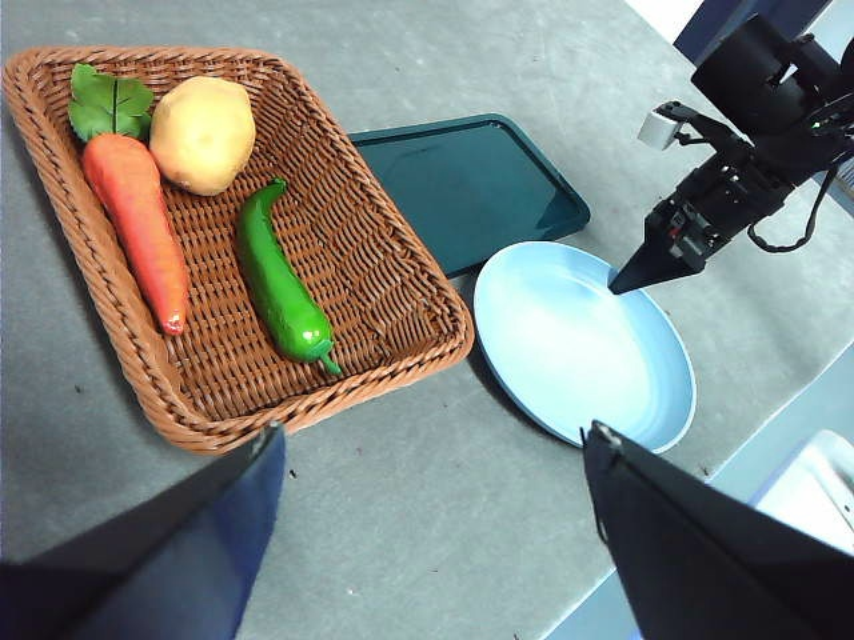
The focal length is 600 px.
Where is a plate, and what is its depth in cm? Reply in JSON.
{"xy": [582, 354], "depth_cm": 49.6}
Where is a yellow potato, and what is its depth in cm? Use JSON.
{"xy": [203, 126], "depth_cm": 38.3}
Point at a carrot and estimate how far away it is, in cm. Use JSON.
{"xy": [120, 167], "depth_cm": 36.3}
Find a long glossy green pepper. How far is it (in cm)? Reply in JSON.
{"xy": [298, 323], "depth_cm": 35.5}
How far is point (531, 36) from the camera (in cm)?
80.9
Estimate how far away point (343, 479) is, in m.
0.36
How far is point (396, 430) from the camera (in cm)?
39.1
